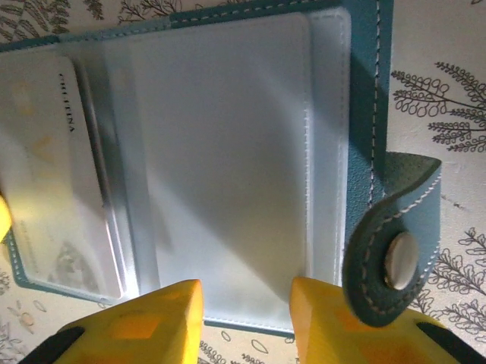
> Would rotating the camera to the left push the pale credit card at (49, 186) further from the centre of view?
no
> Would you agree or disagree with calling it a mistake to say the pale credit card at (49, 186) is left of the gripper from the camera's view?
disagree
